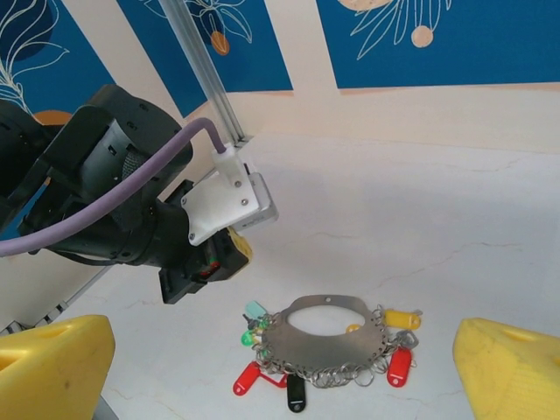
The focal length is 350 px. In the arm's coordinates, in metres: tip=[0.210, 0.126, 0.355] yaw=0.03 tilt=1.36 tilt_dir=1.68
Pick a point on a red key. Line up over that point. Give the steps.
Red key: at (401, 360)
Going straight down, the gripper lands: below the image
Error right in the image ≈ 0.035 m
Error up in the image ≈ 0.151 m
Image right, in the arm's axes = (cos(yaw), sin(yaw)) = (cos(0.03), sin(0.03)) = (1.000, 0.030)
Image up, in the arm's axes = (-sin(yaw), cos(yaw)) = (-0.030, 1.000)
Move = error right × image right + error up × image up = 0.035 × (1.000, 0.030) + 0.151 × (-0.030, 1.000) = (0.030, 0.152) m
Target = tip + move = (0.210, 0.126) + (0.030, 0.152) = (0.240, 0.278) m
Distance to move = √(0.030² + 0.152²) = 0.155 m
Lined up to begin with (within 0.02 m)? 0.155 ≥ 0.02, so no
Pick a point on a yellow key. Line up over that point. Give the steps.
Yellow key: at (395, 318)
Going straight down, the gripper lands: below the image
Error right in the image ≈ 0.041 m
Error up in the image ≈ 0.207 m
Image right, in the arm's axes = (cos(yaw), sin(yaw)) = (cos(0.03), sin(0.03)) = (1.000, 0.030)
Image up, in the arm's axes = (-sin(yaw), cos(yaw)) = (-0.030, 1.000)
Move = error right × image right + error up × image up = 0.041 × (1.000, 0.030) + 0.207 × (-0.030, 1.000) = (0.035, 0.208) m
Target = tip + move = (0.210, 0.126) + (0.035, 0.208) = (0.245, 0.334) m
Distance to move = √(0.035² + 0.208²) = 0.211 m
Lined up to begin with (within 0.02 m)? 0.211 ≥ 0.02, so no
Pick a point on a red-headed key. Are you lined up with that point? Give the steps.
Red-headed key: at (251, 372)
Going straight down, the gripper lands: below the image
Error right in the image ≈ -0.161 m
Error up in the image ≈ 0.166 m
Image right, in the arm's axes = (cos(yaw), sin(yaw)) = (cos(0.03), sin(0.03)) = (1.000, 0.030)
Image up, in the arm's axes = (-sin(yaw), cos(yaw)) = (-0.030, 1.000)
Move = error right × image right + error up × image up = -0.161 × (1.000, 0.030) + 0.166 × (-0.030, 1.000) = (-0.166, 0.161) m
Target = tip + move = (0.210, 0.126) + (-0.166, 0.161) = (0.044, 0.287) m
Distance to move = √((-0.166)² + 0.161²) = 0.231 m
Lined up (within 0.02 m)? 0.231 ≥ 0.02, so no
